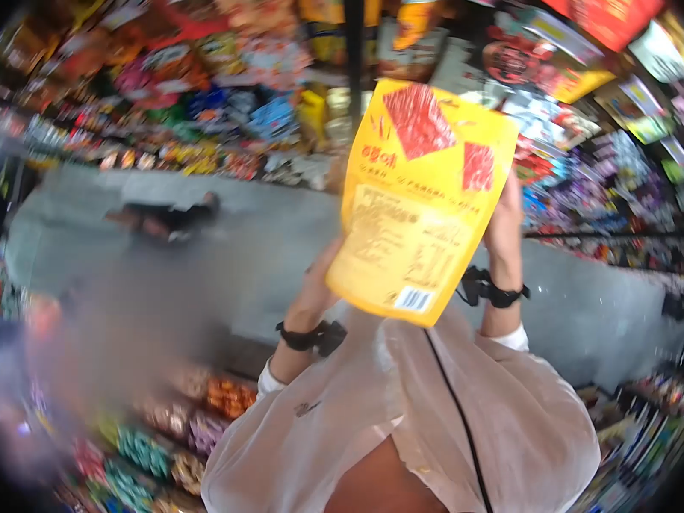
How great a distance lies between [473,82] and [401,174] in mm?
501

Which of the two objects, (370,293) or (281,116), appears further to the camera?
(281,116)

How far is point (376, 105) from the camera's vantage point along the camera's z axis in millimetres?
243

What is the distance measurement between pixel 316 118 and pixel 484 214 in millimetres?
749

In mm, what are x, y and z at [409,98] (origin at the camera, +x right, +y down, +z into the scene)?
(70, -163, 231)

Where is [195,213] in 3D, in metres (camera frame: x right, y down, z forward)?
(-0.966, -0.272, 1.536)

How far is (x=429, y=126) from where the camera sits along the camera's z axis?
0.227m

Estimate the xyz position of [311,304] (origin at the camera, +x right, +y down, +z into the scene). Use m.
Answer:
(-0.041, 0.064, 0.345)

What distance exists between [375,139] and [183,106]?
102.6 cm

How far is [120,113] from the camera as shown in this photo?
0.760 metres

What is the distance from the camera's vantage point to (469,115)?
0.217 meters

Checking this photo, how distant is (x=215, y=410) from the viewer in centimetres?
94.3

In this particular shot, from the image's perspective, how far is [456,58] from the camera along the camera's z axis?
0.467 metres

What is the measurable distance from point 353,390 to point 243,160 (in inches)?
57.94

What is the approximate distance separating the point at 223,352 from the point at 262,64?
4.501 feet

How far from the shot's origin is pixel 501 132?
0.214 metres

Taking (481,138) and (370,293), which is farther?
(370,293)

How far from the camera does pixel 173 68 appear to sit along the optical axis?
0.544 m

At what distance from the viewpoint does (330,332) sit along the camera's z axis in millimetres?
388

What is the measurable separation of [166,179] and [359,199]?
1.819 m

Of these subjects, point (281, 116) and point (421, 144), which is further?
point (281, 116)
